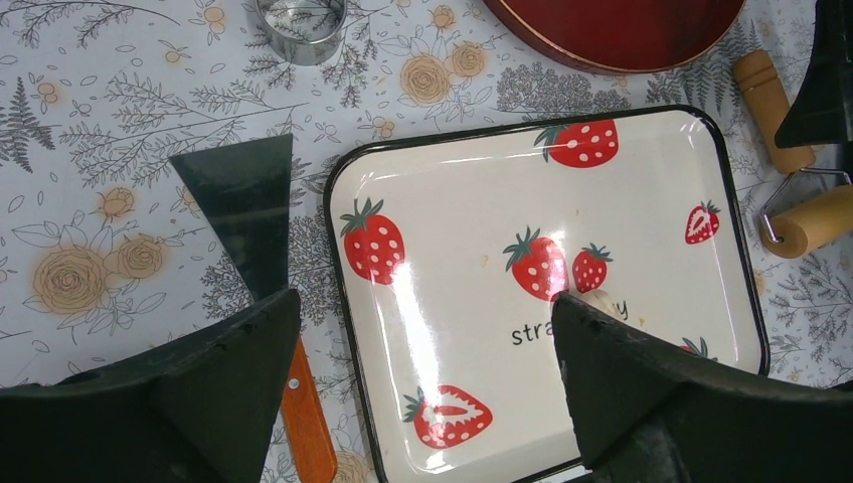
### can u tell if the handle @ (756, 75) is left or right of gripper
Right.

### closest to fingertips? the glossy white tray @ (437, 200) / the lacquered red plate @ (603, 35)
The glossy white tray.

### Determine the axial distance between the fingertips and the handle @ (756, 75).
287 millimeters.

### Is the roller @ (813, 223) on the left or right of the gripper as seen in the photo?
Right.

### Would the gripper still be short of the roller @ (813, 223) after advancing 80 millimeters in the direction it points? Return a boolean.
True

